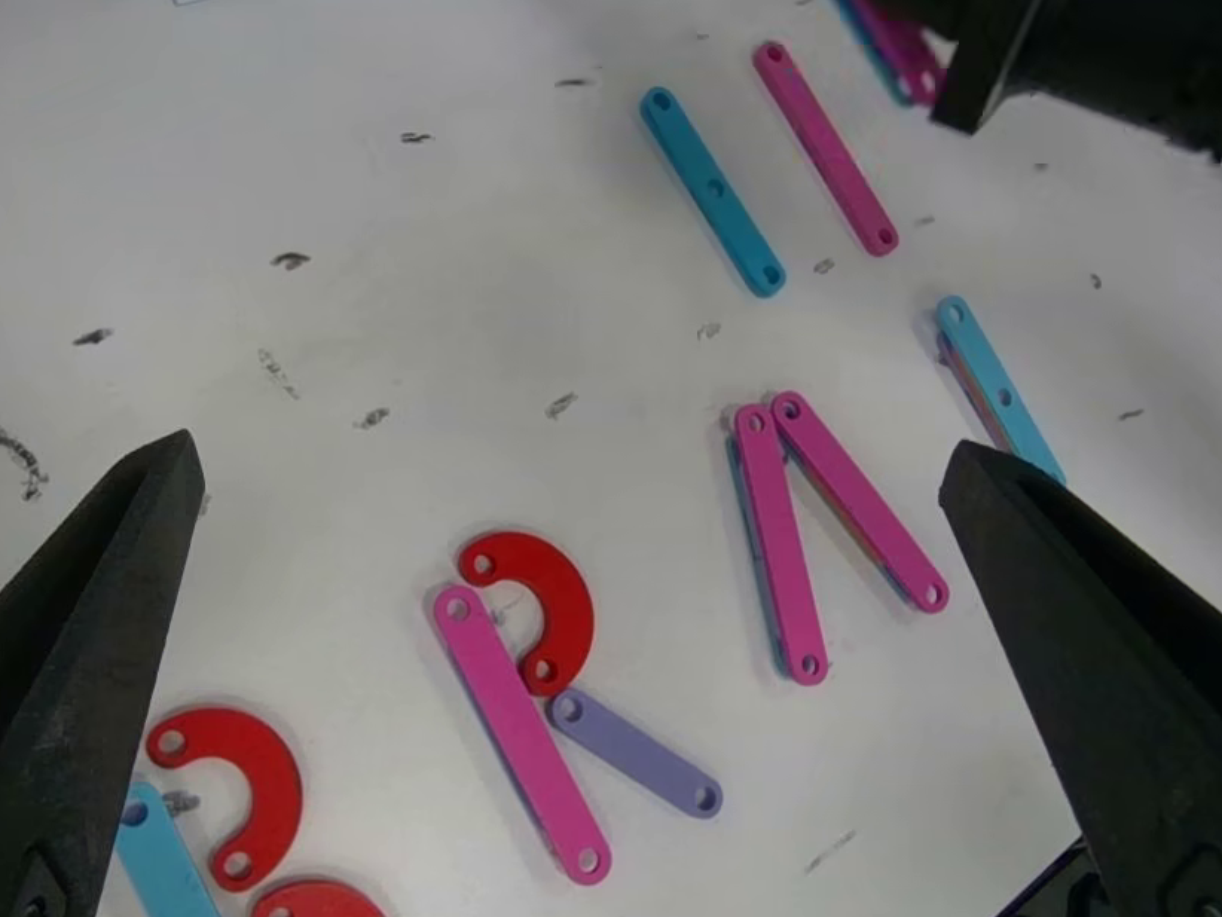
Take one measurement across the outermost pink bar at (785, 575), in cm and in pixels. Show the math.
Actual size ≈ 13.1 cm
Endpoints: (749, 407), (809, 684)
Apparent size = √((809 − 749)² + (684 − 407)²) = 283 px
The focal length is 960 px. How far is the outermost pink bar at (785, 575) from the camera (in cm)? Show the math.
Depth = focal length × actual size ÷ apparent size = 960 × 13.1 ÷ 283 = 44.4 cm
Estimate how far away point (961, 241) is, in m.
0.53
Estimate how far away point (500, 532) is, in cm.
40.5
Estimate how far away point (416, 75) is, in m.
0.45
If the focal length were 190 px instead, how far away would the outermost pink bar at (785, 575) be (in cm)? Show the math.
Depth = focal length × actual size ÷ apparent size = 190 × 13.1 ÷ 283 = 8.8 cm
